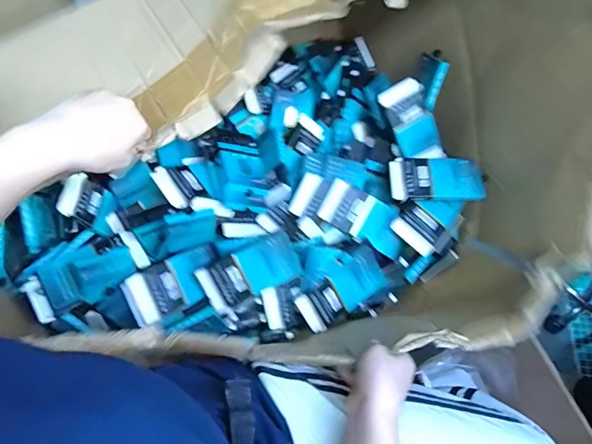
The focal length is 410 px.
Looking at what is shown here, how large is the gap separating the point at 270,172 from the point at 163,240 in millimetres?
216

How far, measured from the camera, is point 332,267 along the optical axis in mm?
670

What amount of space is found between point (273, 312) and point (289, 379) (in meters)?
0.22

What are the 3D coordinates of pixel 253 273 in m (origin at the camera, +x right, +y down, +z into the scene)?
(-0.068, 0.081, 0.650)

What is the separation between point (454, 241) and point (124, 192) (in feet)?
1.92

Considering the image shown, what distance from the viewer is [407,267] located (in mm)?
690

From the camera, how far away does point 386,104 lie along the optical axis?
0.72m

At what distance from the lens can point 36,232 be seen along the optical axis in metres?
0.65

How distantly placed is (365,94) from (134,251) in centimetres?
50.1

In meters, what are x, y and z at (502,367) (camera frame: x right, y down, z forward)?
(0.417, 0.295, 0.826)

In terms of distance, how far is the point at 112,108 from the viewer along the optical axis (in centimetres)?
39.3

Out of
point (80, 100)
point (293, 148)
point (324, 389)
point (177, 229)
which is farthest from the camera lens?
point (293, 148)

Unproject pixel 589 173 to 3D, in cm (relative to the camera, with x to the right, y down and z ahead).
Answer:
(35.9, -5.9, 50.0)

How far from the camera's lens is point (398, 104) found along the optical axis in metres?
0.72

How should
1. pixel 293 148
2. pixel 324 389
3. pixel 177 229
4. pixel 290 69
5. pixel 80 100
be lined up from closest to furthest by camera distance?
pixel 80 100 → pixel 324 389 → pixel 177 229 → pixel 293 148 → pixel 290 69

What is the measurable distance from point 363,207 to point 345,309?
17.4 centimetres

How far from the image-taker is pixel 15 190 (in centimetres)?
34.6

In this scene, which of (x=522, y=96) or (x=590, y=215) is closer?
(x=590, y=215)

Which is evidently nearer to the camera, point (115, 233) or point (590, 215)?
point (590, 215)

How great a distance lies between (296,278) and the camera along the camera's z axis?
2.224 feet

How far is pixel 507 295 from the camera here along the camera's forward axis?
1.835 feet

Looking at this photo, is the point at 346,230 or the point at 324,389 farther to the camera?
the point at 346,230

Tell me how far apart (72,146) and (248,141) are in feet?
1.34
